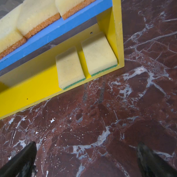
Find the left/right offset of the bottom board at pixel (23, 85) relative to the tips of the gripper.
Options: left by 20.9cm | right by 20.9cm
left by 20.9cm
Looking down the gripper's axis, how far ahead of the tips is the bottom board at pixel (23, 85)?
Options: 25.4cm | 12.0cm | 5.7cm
25.4cm
